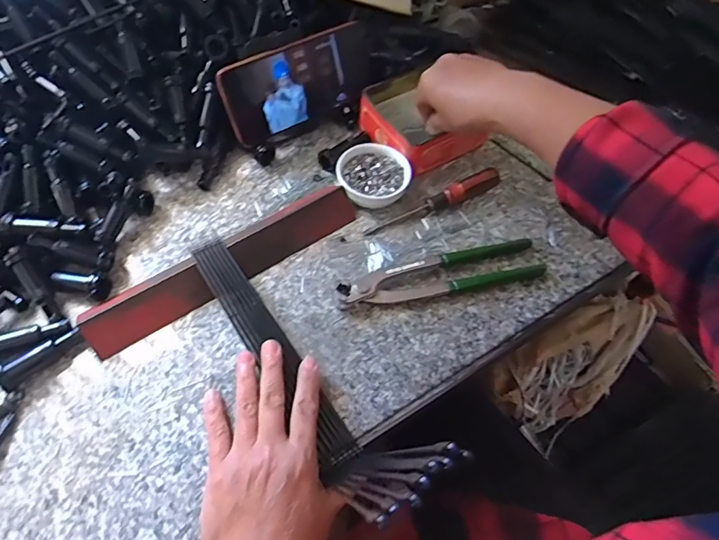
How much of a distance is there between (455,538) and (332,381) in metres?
0.246

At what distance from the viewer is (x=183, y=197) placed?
1.552ft

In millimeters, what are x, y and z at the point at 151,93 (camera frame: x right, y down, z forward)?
(-216, -182, 479)

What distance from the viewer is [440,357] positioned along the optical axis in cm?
40.7

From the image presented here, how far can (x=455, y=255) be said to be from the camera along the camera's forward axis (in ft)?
1.501

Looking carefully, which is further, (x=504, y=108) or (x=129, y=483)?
(x=504, y=108)

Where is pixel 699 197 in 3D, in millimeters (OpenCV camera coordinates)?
(217, -46, 310)

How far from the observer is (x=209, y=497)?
0.314 meters

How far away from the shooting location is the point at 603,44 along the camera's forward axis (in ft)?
2.146

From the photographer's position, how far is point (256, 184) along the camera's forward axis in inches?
19.29

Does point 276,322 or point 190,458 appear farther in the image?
point 276,322

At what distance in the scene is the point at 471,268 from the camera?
458mm

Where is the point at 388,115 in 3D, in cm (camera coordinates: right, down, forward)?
(3.5, -18.9, 58.0)

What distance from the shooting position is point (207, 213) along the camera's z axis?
46.5 centimetres

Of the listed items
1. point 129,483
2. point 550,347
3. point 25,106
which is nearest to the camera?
point 129,483

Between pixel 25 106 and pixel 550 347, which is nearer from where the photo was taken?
pixel 25 106

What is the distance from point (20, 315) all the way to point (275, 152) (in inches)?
11.30

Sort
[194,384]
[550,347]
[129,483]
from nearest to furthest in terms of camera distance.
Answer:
[129,483], [194,384], [550,347]

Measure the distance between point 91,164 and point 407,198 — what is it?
1.017 feet

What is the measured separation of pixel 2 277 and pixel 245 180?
0.765 ft

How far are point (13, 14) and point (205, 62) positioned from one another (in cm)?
18.0

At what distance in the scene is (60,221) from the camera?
0.409 meters

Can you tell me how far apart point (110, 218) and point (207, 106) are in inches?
6.06
